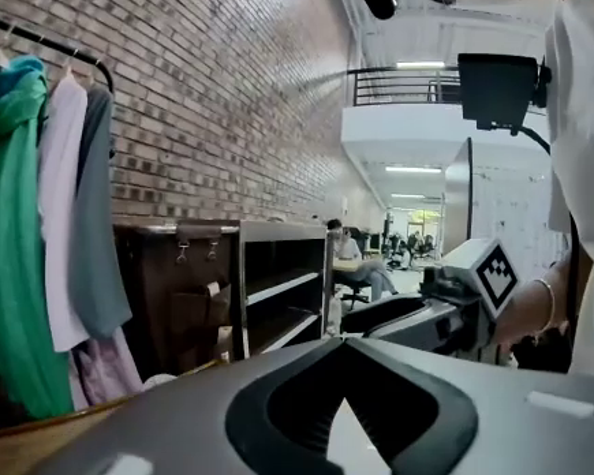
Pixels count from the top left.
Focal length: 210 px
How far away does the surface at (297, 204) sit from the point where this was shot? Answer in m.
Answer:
1.98m from the camera.
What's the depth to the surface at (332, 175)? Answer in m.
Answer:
I'd estimate 2.80m.
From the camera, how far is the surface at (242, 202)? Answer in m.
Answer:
It's 1.33m away.
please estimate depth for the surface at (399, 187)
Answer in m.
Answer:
The camera is 4.44m from the surface at (399, 187).
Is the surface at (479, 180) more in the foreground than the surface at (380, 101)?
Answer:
yes
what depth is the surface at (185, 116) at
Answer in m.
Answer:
It's 0.89m away.
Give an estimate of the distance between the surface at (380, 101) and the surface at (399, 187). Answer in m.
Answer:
Somewhere around 2.18m.
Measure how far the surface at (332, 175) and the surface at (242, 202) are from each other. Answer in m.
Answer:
approx 1.81m
